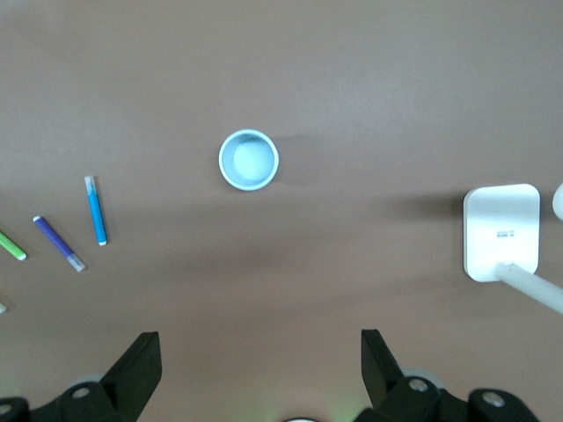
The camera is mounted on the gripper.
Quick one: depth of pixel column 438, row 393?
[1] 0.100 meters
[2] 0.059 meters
[1] 0.100 meters
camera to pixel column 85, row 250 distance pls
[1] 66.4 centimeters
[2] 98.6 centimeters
[1] 66.4 centimeters
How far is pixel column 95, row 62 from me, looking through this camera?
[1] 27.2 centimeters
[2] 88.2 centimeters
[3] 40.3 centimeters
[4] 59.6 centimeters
[4] 59.6 centimeters
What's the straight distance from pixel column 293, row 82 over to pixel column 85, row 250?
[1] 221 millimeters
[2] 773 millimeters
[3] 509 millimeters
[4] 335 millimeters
[3] 509 millimeters
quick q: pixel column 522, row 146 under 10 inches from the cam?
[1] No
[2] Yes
[1] No
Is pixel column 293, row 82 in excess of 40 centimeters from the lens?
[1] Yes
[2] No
[1] Yes
